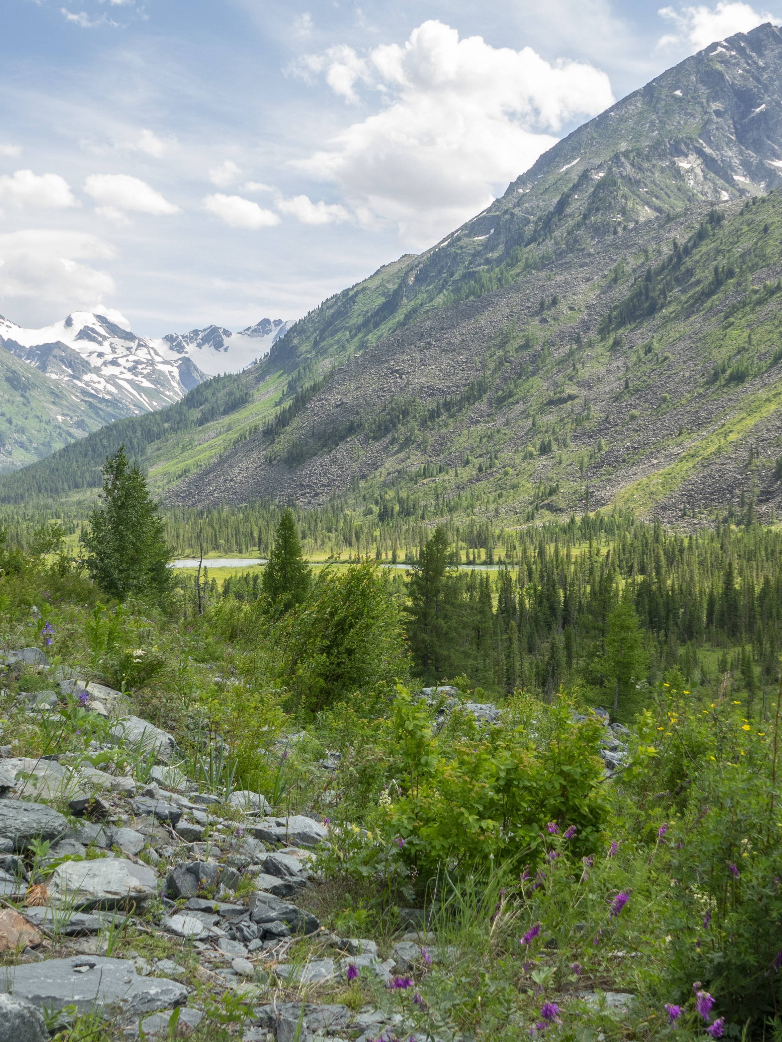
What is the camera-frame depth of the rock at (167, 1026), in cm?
383.8
